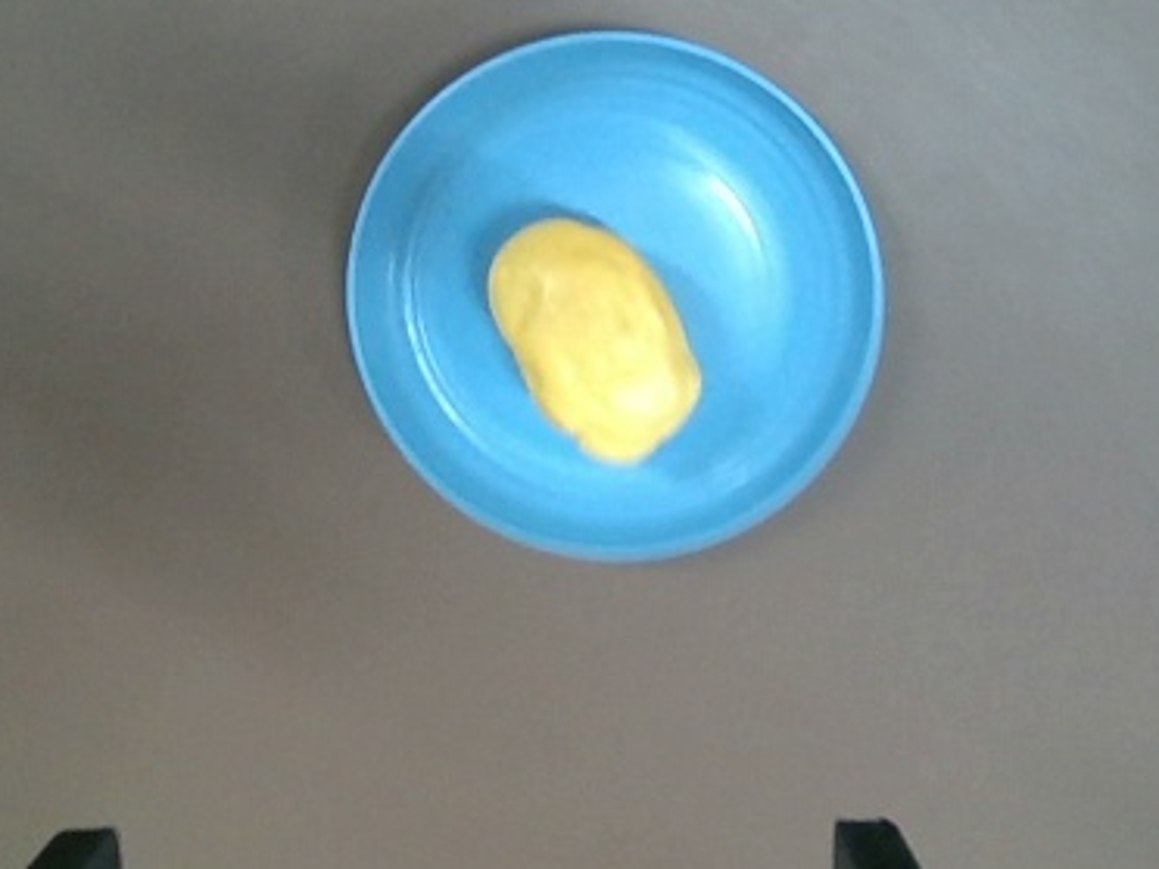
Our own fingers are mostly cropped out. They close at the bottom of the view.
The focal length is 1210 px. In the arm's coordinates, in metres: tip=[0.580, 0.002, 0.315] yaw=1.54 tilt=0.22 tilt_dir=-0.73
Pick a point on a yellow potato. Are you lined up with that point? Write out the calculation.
Yellow potato: at (584, 309)
Where the gripper would land: (628, 366)
Error right in the image ≈ -0.015 m
Error up in the image ≈ 0.020 m
Image right, in the arm's axes = (cos(yaw), sin(yaw)) = (cos(1.54), sin(1.54)) = (0.031, 1.000)
Image up, in the arm's axes = (-sin(yaw), cos(yaw)) = (-1.000, 0.031)
Move = error right × image right + error up × image up = -0.015 × (0.031, 1.000) + 0.020 × (-1.000, 0.031) = (-0.020, -0.014) m
Goal = tip + move = (0.580, 0.002) + (-0.020, -0.014) = (0.560, -0.012) m
Length of the move = √((-0.020)² + (-0.014)²) = 0.024 m
Lined up (within 0.02 m)? 0.024 ≥ 0.02, so no
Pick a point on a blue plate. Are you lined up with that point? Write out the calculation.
Blue plate: at (637, 135)
Where the gripper would land: (628, 366)
Error right in the image ≈ 0.000 m
Error up in the image ≈ 0.075 m
Image right, in the arm's axes = (cos(yaw), sin(yaw)) = (cos(1.54), sin(1.54)) = (0.031, 1.000)
Image up, in the arm's axes = (-sin(yaw), cos(yaw)) = (-1.000, 0.031)
Move = error right × image right + error up × image up = 0.000 × (0.031, 1.000) + 0.075 × (-1.000, 0.031) = (-0.075, 0.002) m
Goal = tip + move = (0.580, 0.002) + (-0.075, 0.002) = (0.505, 0.004) m
Length of the move = √((-0.075)² + 0.002²) = 0.075 m
Lined up (within 0.02 m)? 0.075 ≥ 0.02, so no
